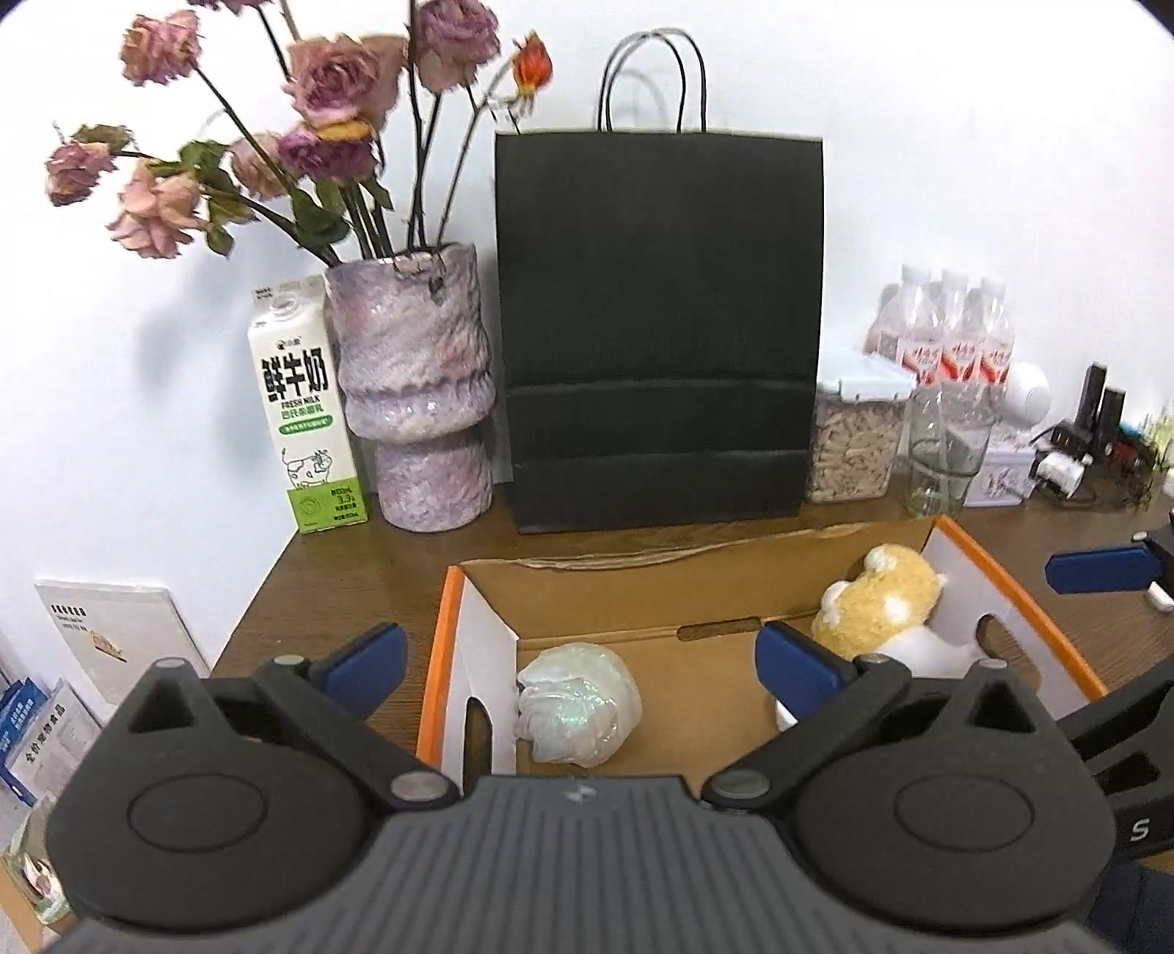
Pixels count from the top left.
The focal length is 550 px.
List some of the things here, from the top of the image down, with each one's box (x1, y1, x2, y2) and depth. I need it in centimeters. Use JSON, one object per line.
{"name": "dried pink rose", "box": [417, 0, 500, 93], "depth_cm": 23.8}
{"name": "dried pink rose", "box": [282, 34, 406, 130], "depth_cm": 22.1}
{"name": "dried pink rose", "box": [277, 124, 376, 184], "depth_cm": 24.6}
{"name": "black paper bag", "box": [496, 130, 823, 531], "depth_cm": 39.5}
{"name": "dried pink rose", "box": [229, 131, 286, 200], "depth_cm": 32.5}
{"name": "purple ceramic vase", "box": [326, 244, 495, 532], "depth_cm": 40.0}
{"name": "clear plastic water bottle", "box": [878, 266, 942, 387], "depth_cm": 47.1}
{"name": "clear plastic water bottle", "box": [936, 270, 984, 382], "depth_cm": 47.9}
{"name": "green white milk carton", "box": [248, 276, 368, 533], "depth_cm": 40.8}
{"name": "clear plastic water bottle", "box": [977, 279, 1015, 386], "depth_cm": 48.0}
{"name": "clear plastic food jar", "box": [807, 349, 916, 503], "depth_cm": 43.9}
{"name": "clear glass cup", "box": [906, 382, 996, 515], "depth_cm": 45.6}
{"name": "open cardboard box", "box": [418, 518, 1106, 792], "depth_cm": 35.2}
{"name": "yellow plush toy", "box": [812, 545, 944, 660], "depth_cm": 28.4}
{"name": "white plastic bag bundle", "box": [517, 643, 642, 768], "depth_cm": 23.9}

